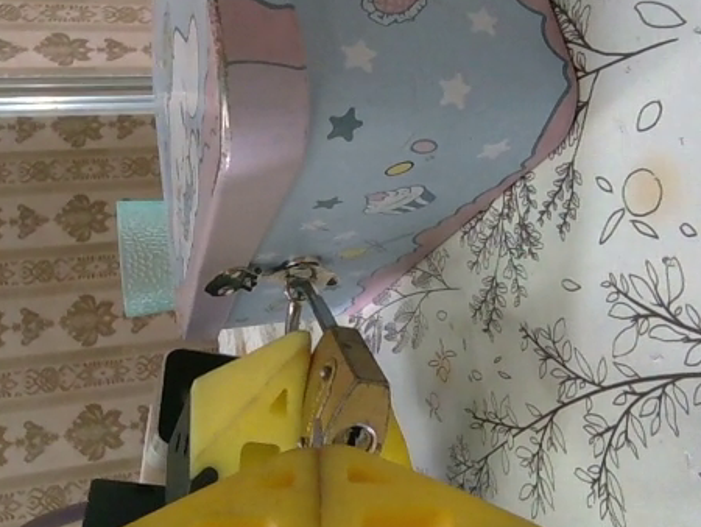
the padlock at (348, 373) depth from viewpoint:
5 inches.
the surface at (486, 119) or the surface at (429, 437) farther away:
The surface at (429, 437).
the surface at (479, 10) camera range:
5 inches.
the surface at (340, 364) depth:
5 inches.
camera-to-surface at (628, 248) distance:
5 inches.
